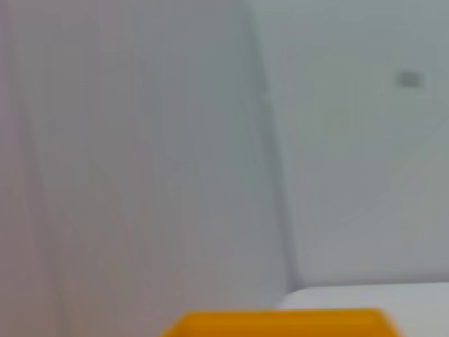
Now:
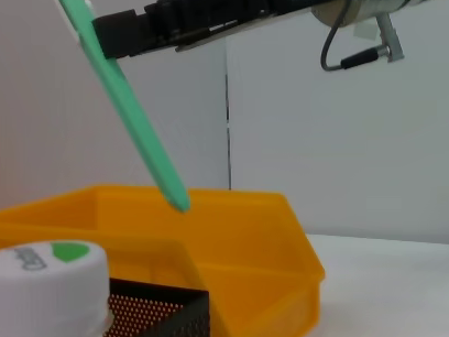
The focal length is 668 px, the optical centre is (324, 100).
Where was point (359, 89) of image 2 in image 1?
[407, 137]
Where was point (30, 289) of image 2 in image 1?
out of view
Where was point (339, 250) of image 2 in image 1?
[415, 304]
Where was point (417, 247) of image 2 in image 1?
out of view
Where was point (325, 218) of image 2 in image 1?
[390, 265]
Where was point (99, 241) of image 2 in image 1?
out of view
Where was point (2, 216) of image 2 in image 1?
out of view
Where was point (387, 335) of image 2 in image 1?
out of view
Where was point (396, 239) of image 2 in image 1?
out of view
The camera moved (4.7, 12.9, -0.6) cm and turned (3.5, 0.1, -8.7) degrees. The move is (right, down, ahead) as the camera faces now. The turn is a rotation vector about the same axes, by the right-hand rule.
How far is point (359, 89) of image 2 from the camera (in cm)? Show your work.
Same point in image 1: (407, 137)
Lens distortion: small
With the camera's turn undone = (407, 137) rotated by (-3.5, -0.1, 8.7) degrees = (397, 190)
Shift in y = 190 - 89 = 101 px
Pixels from centre = 190 - 100 = 90 px
Depth = (focal length * move down - pixels from centre * move ahead) / shift = (668 * 12.9 - 90 * (-0.6)) / 101 = (8617.2 - (-54)) / 101 = 8671.2 / 101 = 85.9 cm
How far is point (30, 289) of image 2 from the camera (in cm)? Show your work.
Same point in image 1: out of view, so can't triangulate
Estimated depth ≈ 15.6 cm
